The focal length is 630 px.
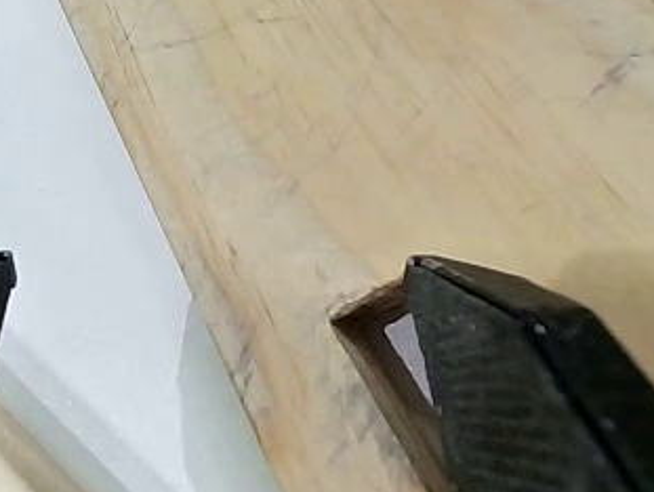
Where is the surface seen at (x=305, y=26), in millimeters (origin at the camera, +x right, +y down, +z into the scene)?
(-4, -43, 126)

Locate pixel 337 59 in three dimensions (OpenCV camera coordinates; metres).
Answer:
(0.002, -0.036, 0.123)

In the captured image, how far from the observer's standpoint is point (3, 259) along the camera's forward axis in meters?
0.089

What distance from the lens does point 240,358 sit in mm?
105

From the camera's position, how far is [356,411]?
0.100 meters

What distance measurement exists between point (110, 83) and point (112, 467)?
0.080 meters

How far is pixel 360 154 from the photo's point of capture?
0.379ft

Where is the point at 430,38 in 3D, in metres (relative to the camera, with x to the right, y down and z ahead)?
(0.018, -0.038, 0.122)

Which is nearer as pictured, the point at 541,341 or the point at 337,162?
the point at 541,341

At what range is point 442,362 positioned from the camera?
8.7cm

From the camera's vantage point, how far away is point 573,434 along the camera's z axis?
0.064 m

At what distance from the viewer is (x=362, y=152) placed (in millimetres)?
116

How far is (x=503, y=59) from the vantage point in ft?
0.391

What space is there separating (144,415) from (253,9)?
87mm

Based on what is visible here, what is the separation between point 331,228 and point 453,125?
28 millimetres

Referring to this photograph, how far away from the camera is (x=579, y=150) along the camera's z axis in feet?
0.368

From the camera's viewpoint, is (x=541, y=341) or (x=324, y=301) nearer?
(x=541, y=341)

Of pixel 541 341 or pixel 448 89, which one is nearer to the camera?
pixel 541 341

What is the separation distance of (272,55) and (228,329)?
0.181ft

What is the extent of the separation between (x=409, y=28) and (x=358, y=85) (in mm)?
15

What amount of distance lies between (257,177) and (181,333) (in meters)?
0.040
